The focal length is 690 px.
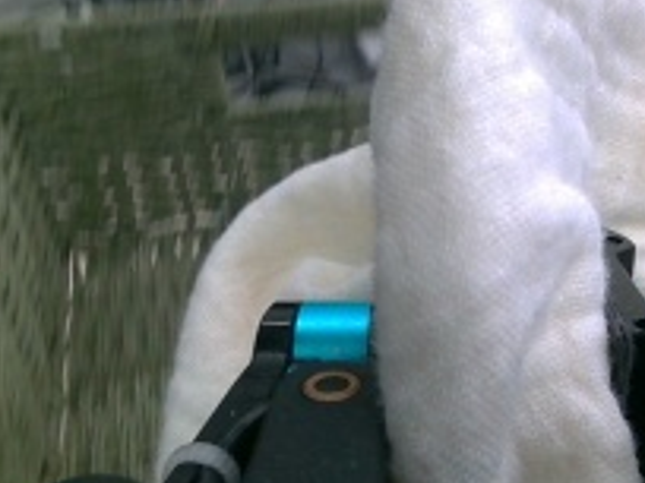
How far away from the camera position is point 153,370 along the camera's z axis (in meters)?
0.300

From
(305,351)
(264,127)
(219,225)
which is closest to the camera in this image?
(305,351)

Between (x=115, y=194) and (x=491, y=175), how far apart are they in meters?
0.288

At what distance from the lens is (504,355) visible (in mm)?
65

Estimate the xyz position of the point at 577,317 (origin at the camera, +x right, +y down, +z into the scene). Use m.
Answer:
(0.028, 0.008, 0.072)

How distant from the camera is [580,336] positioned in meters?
0.071

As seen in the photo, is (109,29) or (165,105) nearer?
(109,29)

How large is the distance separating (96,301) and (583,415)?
289 mm

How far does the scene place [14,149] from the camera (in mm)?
286

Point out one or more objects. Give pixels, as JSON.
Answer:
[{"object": "white fabric", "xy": [529, 260]}]

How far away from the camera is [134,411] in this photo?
287mm

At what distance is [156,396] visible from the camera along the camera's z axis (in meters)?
0.292

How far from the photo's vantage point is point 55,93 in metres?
0.293

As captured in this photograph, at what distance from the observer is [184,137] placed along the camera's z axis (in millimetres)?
319

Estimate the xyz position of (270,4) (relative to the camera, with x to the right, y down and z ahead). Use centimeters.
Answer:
(-2.0, -9.7, 28.8)

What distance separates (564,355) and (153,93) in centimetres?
26.0

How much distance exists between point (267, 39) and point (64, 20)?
75 mm

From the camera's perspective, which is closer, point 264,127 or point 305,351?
point 305,351
